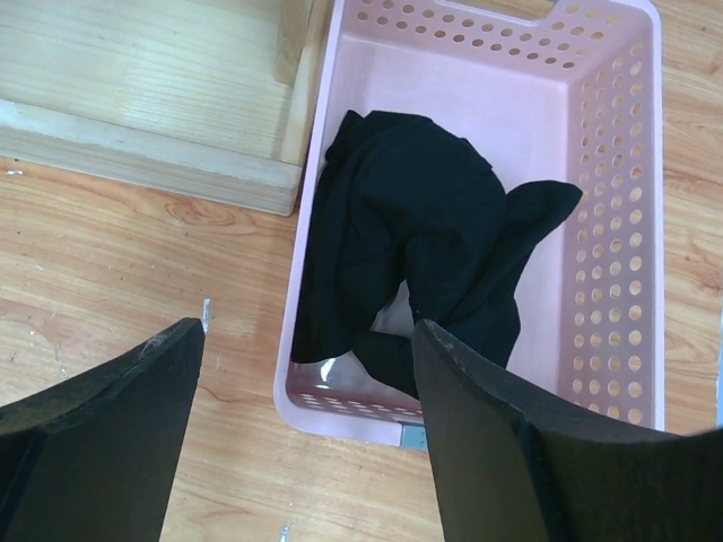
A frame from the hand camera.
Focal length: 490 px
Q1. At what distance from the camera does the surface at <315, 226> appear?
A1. About 0.278 meters

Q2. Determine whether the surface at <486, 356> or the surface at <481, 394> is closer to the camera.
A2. The surface at <481, 394>

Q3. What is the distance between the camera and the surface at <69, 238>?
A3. About 0.296 meters

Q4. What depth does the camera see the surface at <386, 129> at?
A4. About 0.289 meters

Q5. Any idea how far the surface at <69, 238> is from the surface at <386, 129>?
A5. About 0.211 meters

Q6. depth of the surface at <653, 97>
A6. About 0.312 meters

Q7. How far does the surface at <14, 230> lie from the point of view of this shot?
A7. About 0.289 meters

